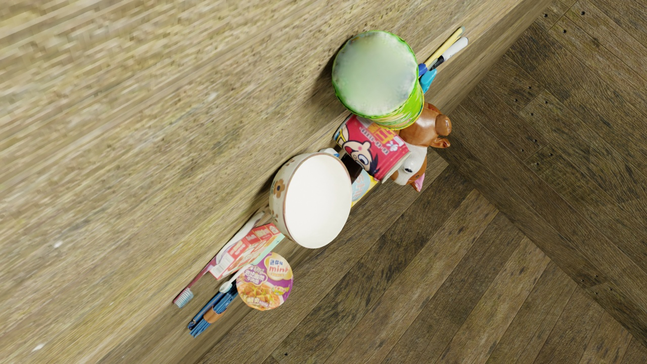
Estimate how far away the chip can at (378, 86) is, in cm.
47.0
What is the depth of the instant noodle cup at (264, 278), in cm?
93.5
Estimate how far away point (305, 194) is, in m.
0.529
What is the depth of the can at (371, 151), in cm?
64.1
